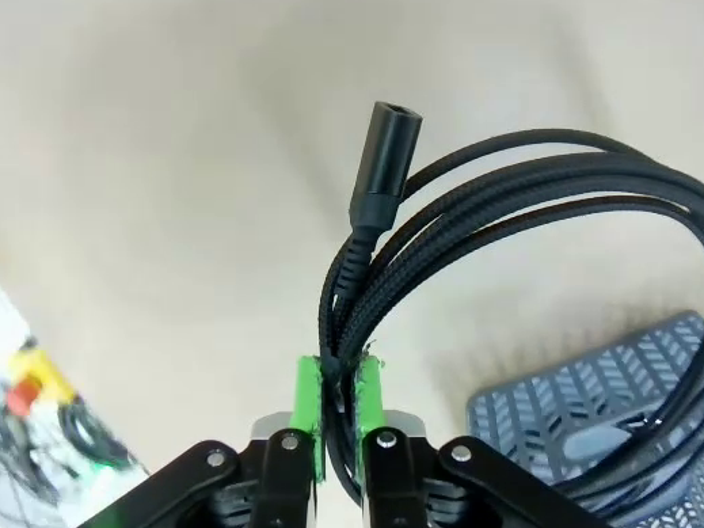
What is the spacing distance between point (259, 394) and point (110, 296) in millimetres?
133

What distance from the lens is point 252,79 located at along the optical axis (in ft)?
0.826

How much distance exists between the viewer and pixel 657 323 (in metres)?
0.311

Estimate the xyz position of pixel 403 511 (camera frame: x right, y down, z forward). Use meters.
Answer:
(0.010, 0.049, 0.089)

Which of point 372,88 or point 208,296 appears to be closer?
point 372,88

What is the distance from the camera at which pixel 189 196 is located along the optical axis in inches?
11.29

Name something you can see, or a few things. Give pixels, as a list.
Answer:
- bundled black cable (562,269)

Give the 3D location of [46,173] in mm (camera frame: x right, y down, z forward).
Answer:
(-206, -61, 283)

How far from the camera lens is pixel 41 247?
1.018 feet

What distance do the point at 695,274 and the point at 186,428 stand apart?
1.374 ft

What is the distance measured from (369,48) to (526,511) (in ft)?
0.745

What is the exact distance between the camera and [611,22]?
22.3 centimetres

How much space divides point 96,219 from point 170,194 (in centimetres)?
6.1

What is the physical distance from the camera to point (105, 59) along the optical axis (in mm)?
247

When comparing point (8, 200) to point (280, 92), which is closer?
point (280, 92)

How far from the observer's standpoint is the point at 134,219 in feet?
0.971

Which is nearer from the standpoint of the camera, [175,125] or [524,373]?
[175,125]

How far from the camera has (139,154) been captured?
0.275 meters
